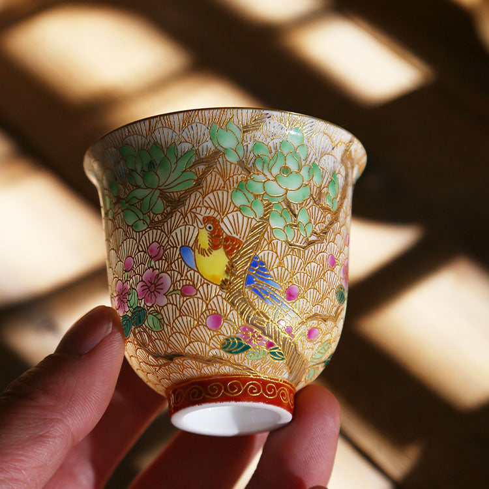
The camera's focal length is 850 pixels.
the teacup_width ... 70mm.
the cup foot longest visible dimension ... 28mm.
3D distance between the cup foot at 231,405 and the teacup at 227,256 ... 35mm.
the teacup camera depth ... 181mm.
